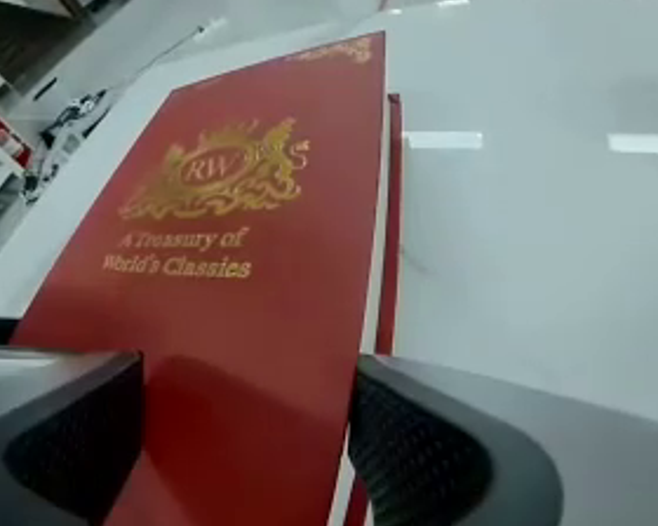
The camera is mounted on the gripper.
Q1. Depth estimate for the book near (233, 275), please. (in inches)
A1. 4.3 in.

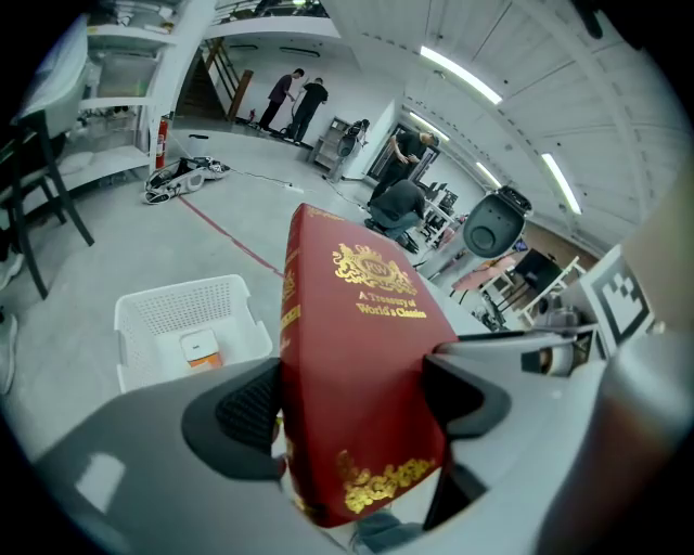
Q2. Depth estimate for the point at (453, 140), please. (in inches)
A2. 127.4 in.

